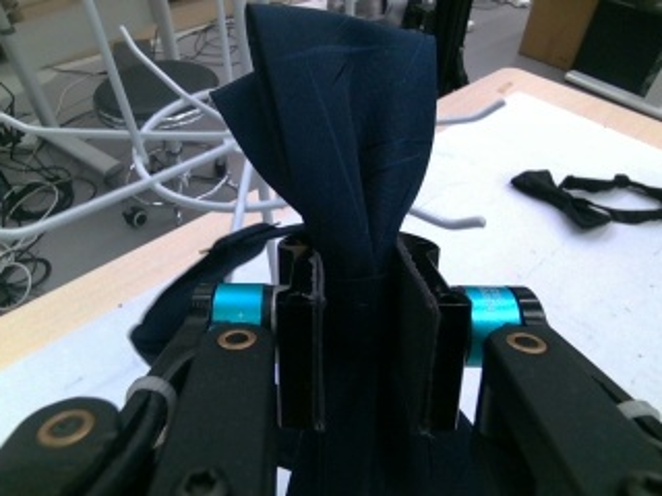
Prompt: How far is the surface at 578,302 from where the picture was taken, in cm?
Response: 39.0 cm.

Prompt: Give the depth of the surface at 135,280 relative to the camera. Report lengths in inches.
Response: 15.9 in.

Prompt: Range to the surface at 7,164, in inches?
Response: 60.2 in.

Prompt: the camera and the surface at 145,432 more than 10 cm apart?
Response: No.

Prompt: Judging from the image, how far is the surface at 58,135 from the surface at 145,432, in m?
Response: 1.863 m.

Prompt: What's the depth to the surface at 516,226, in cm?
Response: 45.5 cm.

